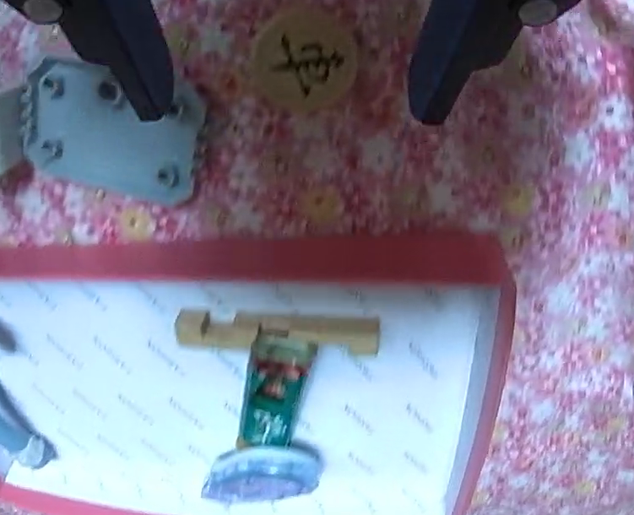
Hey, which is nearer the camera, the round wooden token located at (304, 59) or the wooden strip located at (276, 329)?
The round wooden token.
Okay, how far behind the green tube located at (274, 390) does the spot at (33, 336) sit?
28 mm.
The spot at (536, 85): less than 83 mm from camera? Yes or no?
No.
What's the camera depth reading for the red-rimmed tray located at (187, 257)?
166 mm.
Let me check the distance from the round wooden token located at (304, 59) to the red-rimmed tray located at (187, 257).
74 mm.
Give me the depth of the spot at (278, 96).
143 mm.
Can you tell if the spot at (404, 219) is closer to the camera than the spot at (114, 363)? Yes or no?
Yes.
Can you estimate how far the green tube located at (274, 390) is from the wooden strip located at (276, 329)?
23 mm.
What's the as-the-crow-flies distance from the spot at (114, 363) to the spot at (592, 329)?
209 mm.
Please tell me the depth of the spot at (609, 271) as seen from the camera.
178 mm.
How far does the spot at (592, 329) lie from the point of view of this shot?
196 mm.
